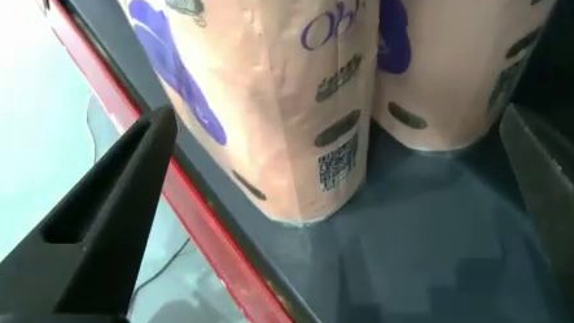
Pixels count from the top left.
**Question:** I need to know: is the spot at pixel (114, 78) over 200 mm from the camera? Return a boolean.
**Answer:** True

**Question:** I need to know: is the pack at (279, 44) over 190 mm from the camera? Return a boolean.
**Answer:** False

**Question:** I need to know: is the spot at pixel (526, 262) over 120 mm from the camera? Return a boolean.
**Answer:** True

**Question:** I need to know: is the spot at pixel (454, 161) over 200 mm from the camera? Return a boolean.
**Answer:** True

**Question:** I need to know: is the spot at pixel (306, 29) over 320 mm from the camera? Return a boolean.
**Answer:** False

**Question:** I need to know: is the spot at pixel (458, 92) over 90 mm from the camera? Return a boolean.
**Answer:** True

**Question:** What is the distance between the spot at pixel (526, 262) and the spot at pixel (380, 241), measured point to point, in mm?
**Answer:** 84

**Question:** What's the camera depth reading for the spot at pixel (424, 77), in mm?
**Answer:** 222

